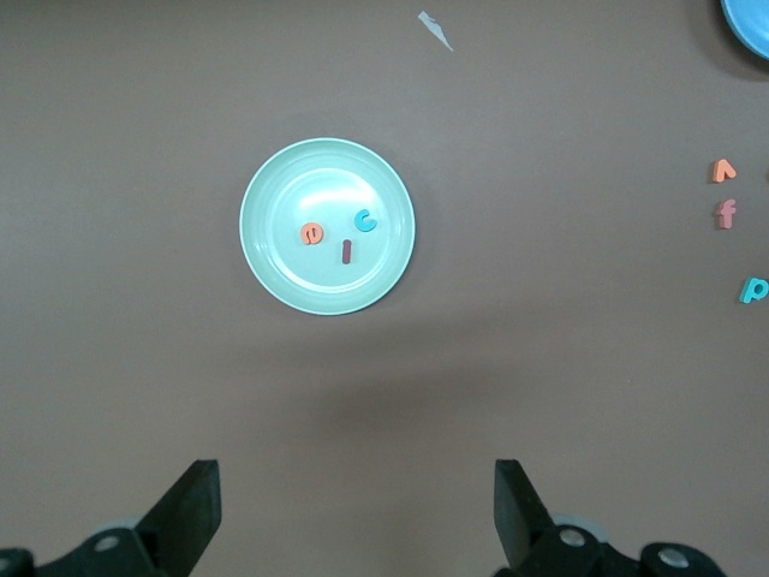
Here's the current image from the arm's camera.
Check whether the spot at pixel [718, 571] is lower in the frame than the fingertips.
yes
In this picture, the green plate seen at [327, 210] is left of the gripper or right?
left
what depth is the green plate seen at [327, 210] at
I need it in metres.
0.540 m
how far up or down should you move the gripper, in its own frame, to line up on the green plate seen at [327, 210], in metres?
up 0.125 m
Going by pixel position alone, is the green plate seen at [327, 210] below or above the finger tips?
above
